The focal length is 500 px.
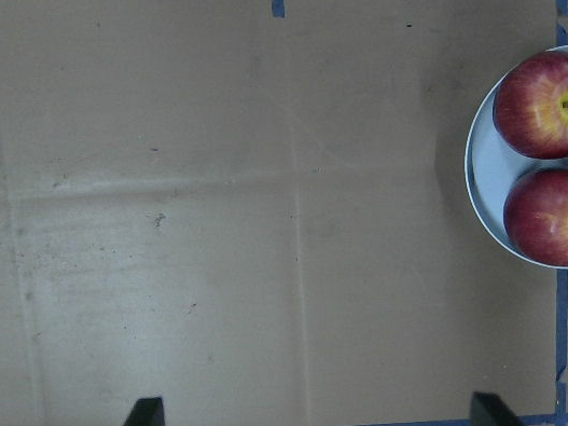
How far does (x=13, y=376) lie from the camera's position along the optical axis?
0.456m

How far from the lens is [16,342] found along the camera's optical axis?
452 millimetres

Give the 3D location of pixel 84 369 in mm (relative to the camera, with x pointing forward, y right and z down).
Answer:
(456, -185, 145)

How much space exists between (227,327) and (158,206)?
126 mm

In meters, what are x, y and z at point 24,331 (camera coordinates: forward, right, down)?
(0.451, -0.238, 0.109)

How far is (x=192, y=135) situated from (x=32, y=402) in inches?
11.46

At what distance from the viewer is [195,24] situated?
425 mm

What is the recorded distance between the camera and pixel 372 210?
44.4 centimetres

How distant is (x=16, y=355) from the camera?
45.4 cm

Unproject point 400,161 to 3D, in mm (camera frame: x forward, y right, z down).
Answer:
(439, 101, -45)

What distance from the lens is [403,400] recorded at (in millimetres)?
462

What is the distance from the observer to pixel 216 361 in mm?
457

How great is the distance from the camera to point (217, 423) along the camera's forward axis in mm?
463

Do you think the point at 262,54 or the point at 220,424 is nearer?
the point at 262,54

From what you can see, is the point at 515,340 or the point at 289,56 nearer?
the point at 289,56

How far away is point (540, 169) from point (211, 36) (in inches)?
11.50

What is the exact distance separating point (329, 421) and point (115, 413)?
0.200 metres

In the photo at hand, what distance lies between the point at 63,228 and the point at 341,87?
0.274 m

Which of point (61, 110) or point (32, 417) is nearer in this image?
point (61, 110)

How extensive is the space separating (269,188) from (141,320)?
0.552 ft

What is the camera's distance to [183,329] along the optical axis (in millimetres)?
453
